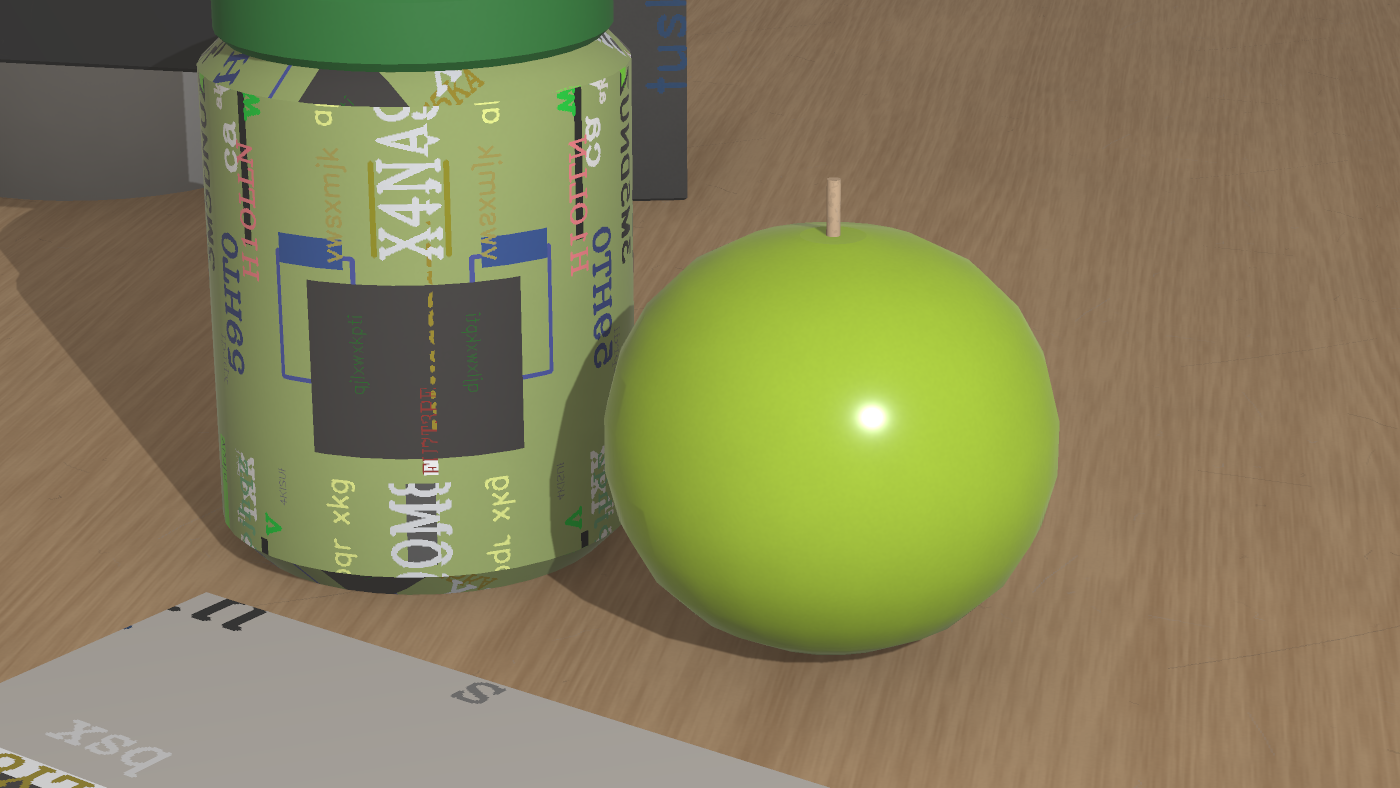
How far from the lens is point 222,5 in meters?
0.545

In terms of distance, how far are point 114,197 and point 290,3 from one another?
12.61 inches

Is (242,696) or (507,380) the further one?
(507,380)

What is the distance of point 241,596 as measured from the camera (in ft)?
1.851

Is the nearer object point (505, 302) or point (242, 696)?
point (242, 696)

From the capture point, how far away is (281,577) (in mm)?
573

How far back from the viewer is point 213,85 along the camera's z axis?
54.7 cm

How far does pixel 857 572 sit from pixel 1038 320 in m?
0.237

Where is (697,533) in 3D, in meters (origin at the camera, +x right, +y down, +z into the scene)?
(0.000, 0.024, 0.508)

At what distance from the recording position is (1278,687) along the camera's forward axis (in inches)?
20.62

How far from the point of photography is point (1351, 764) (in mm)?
495

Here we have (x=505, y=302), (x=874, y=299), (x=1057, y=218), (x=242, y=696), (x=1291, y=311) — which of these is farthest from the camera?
(x=1057, y=218)

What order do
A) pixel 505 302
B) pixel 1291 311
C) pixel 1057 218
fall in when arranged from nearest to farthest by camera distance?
1. pixel 505 302
2. pixel 1291 311
3. pixel 1057 218

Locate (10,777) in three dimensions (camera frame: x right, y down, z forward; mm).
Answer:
(-93, 52, 403)

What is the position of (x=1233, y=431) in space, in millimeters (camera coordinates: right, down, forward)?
(117, 8, 651)

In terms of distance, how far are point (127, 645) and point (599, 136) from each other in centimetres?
15.1

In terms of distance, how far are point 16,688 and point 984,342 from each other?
0.574 feet

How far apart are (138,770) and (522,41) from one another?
179 millimetres

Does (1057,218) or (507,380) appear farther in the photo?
(1057,218)

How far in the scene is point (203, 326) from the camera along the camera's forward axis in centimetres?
72.5

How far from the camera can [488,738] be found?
1.359ft

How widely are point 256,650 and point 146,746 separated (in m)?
0.034

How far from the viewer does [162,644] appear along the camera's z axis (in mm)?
445
